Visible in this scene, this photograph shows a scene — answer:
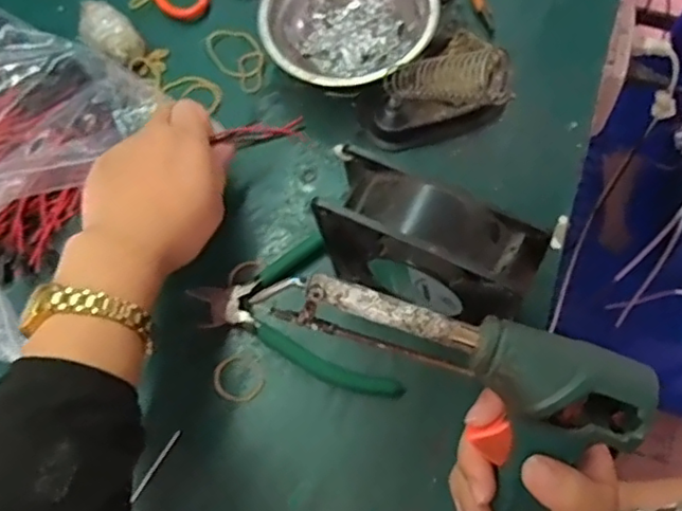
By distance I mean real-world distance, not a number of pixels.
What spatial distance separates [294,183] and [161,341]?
14.4 centimetres

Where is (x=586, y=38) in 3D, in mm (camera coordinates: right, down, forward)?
(191, -166, 491)

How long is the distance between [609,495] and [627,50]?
0.417 meters

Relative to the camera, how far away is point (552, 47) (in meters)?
0.486

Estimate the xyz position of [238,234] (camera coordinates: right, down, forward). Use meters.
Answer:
(-0.069, -0.013, 0.462)

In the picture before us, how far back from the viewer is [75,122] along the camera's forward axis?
0.491 metres

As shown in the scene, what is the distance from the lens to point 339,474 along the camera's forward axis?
1.288 feet

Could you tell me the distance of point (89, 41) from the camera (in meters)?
0.504

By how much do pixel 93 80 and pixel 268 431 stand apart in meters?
0.285

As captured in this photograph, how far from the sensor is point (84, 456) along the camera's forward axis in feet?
0.920

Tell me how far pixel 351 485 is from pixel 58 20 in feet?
1.473

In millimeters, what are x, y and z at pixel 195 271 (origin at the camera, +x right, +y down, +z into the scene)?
(-96, 13, 445)

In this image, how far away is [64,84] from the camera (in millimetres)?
502

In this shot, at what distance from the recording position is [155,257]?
37.5cm

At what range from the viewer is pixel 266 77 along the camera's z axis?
0.514 metres

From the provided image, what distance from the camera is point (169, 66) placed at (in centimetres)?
53.1

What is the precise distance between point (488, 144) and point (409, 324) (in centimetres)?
23.2
